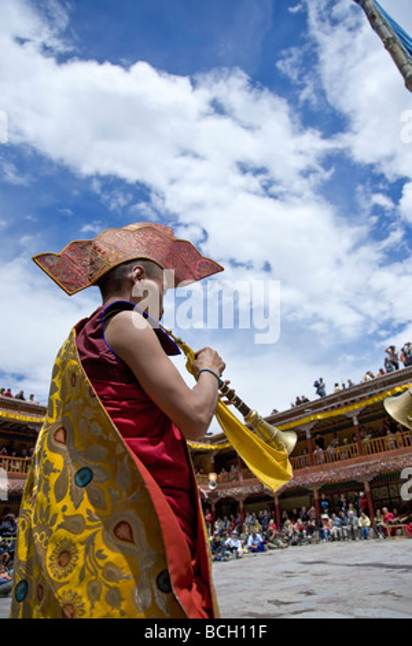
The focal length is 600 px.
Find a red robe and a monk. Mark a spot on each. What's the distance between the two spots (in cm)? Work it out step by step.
Red robe: at (149, 447), depth ≈ 160.6 cm
Monk: at (118, 446), depth ≈ 156.3 cm
Offset across the image ≈ 7.6 cm
Depth offset = 160.6 − 156.3 = 4.3 cm
Straight-line distance = √(offset across the image² + depth offset²) = √(7.6² + 4.3²) = 8.7 cm
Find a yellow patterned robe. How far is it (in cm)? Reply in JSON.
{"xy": [96, 520], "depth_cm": 153.2}
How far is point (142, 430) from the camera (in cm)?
163.1
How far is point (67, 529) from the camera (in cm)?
153.2
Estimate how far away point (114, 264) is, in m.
1.910
